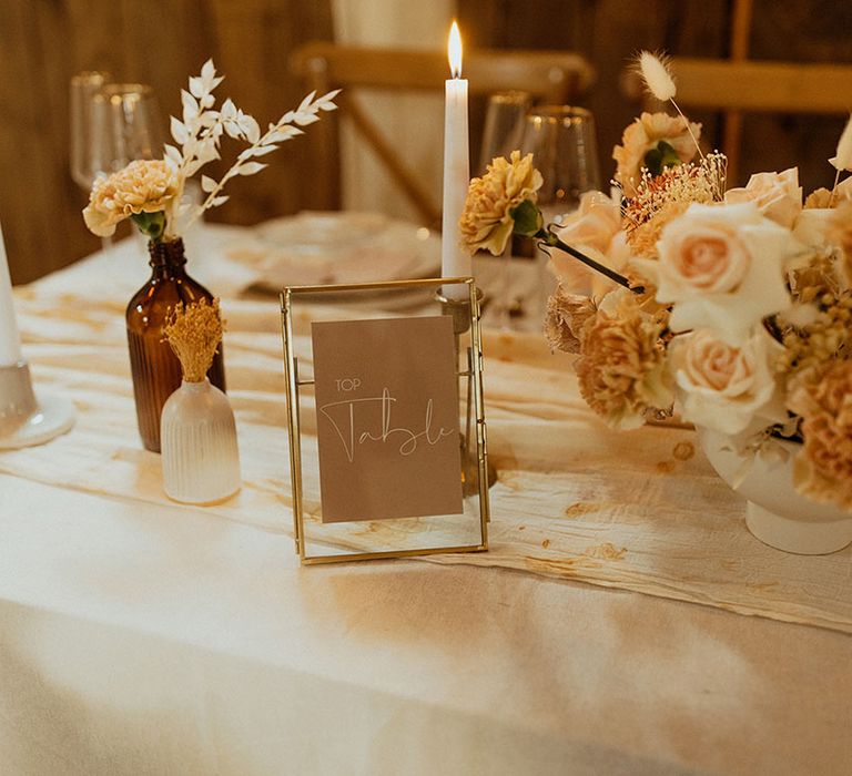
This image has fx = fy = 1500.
<question>Tell me if the amber glass bottle at 151,340 would slide into a 6 centimetres opening without touching the sides. (yes/no)</question>
<answer>No</answer>
<question>Please work out how wide the gold frame stand at 474,406 is. Report lengths in centimetres. No need to be exact. Say it as you would aloud.</question>
<answer>Fifteen centimetres</answer>
<question>Please check if the beige sign card at 387,418's width goes beyond 15 centimetres. (yes/no)</question>
<answer>No</answer>
<question>will need to grip the white pillar candle at 456,170, how wide is it
Report lengths in centimetres. No need to be exact. Say it as you would aloud.</question>
<answer>Two centimetres</answer>
